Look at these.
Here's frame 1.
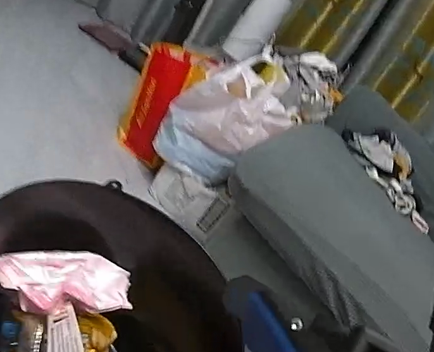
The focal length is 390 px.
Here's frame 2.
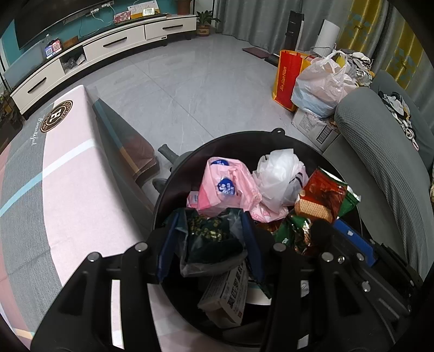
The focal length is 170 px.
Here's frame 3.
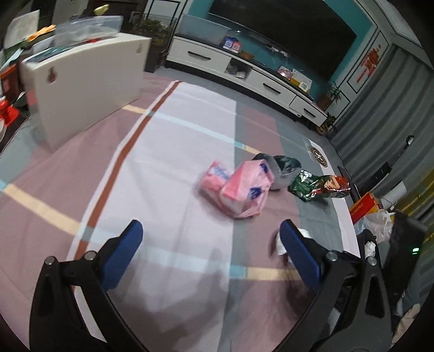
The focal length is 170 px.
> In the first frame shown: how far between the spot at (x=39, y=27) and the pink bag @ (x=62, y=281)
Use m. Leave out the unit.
1.63
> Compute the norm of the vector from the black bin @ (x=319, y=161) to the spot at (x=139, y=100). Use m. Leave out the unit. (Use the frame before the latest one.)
0.96
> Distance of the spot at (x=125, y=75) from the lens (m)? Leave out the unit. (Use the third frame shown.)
0.19
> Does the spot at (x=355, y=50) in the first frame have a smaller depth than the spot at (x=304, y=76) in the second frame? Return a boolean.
false
